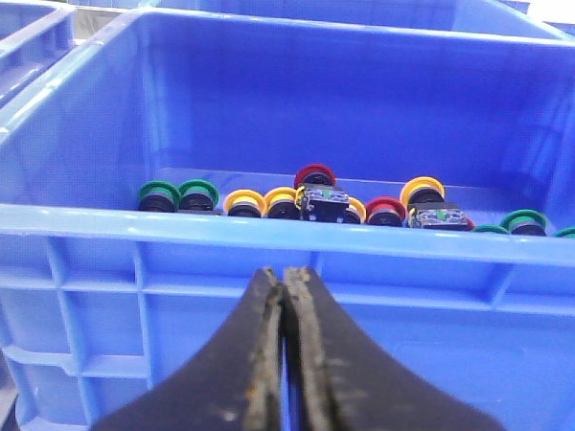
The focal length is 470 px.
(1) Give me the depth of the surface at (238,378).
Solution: Estimated at 6.8cm.
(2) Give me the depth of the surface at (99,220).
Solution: Estimated at 16.2cm.
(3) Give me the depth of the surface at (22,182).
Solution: Estimated at 22.9cm.
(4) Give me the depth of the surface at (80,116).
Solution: Estimated at 29.6cm.
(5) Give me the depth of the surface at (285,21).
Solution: Estimated at 42.4cm.
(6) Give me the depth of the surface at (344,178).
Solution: Estimated at 51.2cm.
